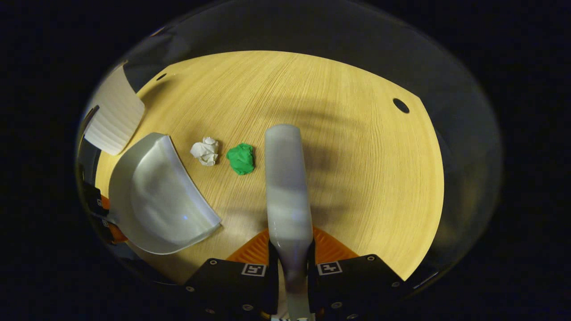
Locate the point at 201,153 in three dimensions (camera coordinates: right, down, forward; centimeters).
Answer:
(-11.2, -1.6, 16.5)

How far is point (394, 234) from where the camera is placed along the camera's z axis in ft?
0.51

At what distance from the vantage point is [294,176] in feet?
0.41

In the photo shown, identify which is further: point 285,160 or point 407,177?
point 407,177

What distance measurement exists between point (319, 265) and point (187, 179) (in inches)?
8.24

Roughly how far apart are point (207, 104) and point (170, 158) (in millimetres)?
133

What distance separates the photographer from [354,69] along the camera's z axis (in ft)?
0.95

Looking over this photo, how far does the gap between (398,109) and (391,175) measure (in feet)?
0.68

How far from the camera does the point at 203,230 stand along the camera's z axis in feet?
0.51

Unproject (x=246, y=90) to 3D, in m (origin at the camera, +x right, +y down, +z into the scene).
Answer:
(-0.076, -0.161, 0.233)

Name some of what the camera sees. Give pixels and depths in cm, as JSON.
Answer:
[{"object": "broom", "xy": [287, 196], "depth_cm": 11.8}, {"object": "light wooden desktop", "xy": [357, 147], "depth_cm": 20.2}]

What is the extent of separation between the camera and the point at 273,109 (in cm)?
21.9

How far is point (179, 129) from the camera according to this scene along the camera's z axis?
0.20 metres

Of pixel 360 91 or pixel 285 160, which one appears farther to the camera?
pixel 360 91

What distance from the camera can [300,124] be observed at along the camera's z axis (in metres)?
0.21

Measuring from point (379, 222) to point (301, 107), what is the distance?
24.5 centimetres

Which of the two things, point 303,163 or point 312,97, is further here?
point 312,97

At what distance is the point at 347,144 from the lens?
7.99 inches
